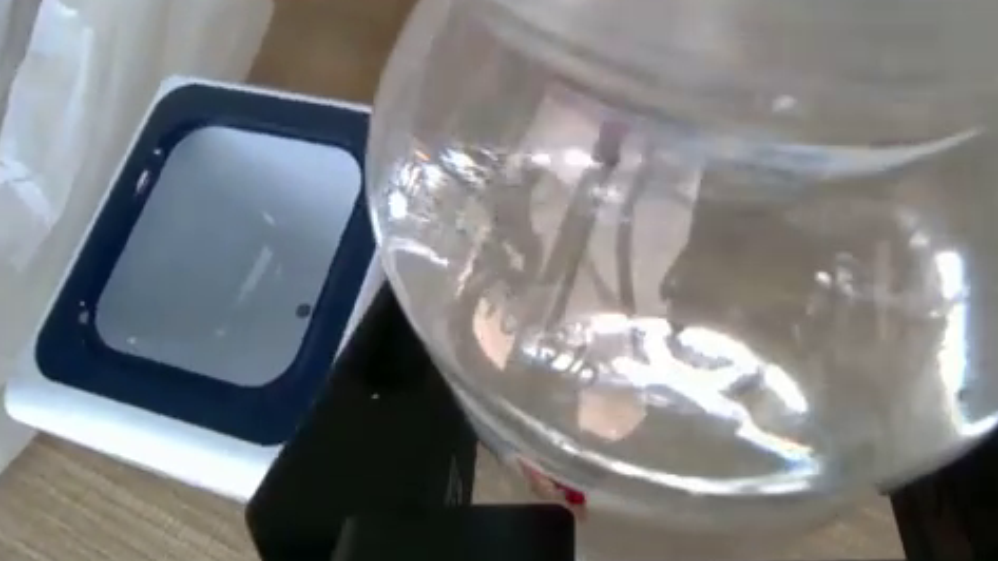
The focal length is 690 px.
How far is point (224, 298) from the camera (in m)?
0.174
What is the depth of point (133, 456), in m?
0.170
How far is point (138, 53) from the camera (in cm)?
21.4
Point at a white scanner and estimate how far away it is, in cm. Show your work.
Position in the image: (220, 277)
Edges: (128, 461), (313, 99)
Span in pixels = sqrt((313 - 128)**2 + (461 - 99)**2) = 407 px
Real span ~ 10.3 cm
Distance = focal length * real span / span in pixels = 690 * 10.3 / 407 = 17.5 cm
